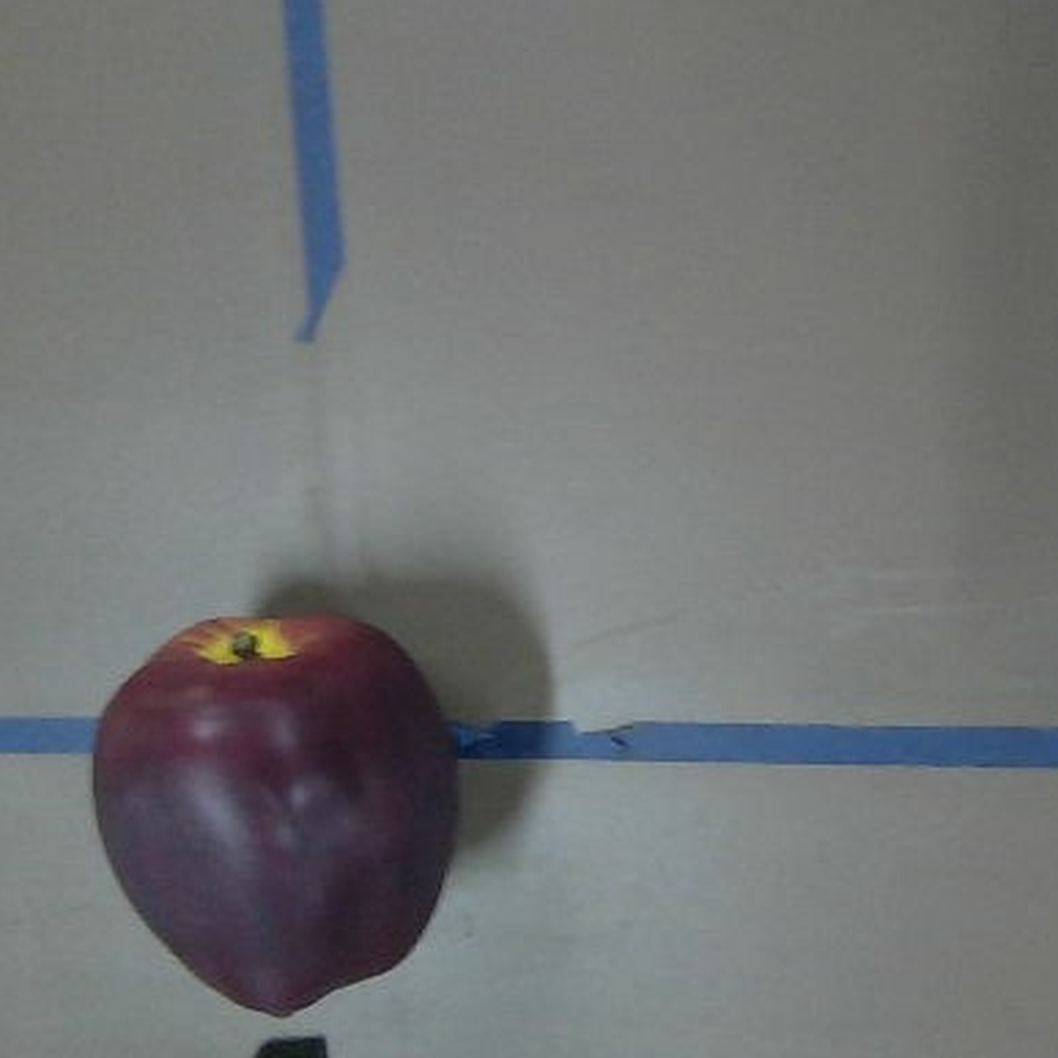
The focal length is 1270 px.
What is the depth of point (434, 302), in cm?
29.8
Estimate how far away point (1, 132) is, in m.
0.31
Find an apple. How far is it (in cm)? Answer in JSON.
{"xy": [272, 757], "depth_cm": 26.3}
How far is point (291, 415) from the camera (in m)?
0.31
